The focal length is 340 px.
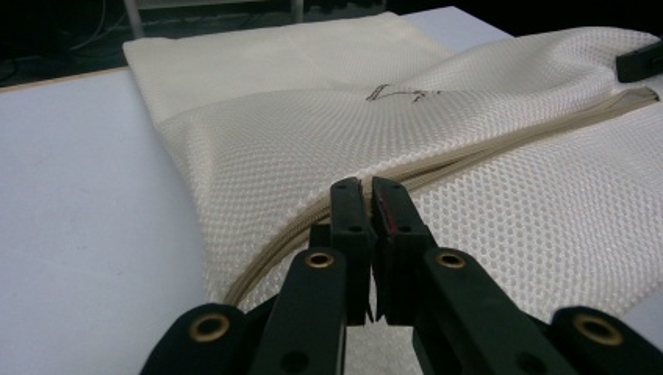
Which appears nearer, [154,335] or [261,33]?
[154,335]

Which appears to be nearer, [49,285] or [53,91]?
[49,285]

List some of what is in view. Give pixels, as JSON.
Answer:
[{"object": "zipper", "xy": [485, 147]}]

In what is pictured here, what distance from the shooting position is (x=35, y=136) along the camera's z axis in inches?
10.51

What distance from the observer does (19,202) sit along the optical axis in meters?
0.23

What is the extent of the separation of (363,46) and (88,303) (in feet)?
1.24

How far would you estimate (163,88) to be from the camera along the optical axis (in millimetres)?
318

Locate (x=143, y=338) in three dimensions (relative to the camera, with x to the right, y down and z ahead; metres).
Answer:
(-0.103, 0.082, 0.183)

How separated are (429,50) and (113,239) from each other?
1.324 ft

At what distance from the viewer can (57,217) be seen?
0.732ft

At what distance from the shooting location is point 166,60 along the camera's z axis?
348mm

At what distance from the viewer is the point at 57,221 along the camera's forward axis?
221 mm

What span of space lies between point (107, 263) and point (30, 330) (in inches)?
1.81

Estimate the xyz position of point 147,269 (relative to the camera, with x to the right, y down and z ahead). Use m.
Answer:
(-0.113, 0.050, 0.208)

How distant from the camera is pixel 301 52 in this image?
1.290 ft

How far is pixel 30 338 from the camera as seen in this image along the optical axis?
17.7 centimetres

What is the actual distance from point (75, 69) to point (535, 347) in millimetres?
1656

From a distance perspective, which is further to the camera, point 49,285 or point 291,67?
point 291,67
